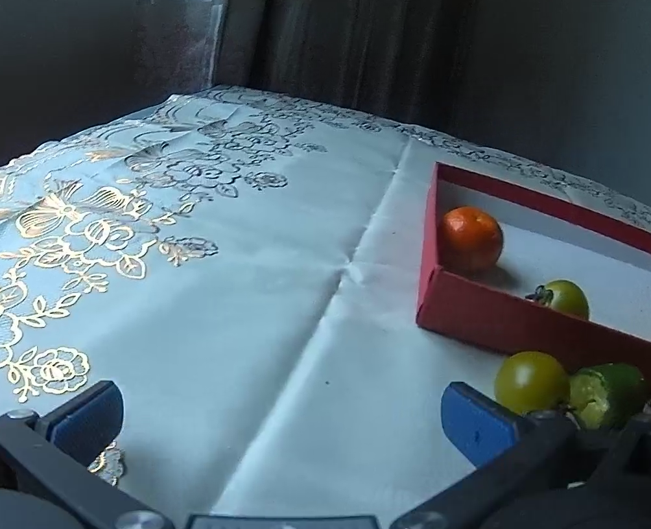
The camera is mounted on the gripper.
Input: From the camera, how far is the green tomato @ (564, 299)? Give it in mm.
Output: approximately 235 mm
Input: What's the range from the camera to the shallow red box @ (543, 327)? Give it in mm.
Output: approximately 222 mm
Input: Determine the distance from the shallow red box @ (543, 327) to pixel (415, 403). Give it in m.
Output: approximately 0.079 m
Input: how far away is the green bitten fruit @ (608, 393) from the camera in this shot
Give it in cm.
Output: approximately 18.6 cm
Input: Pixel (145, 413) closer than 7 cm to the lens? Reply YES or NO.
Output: NO
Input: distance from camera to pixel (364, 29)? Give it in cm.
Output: approximately 86.4 cm
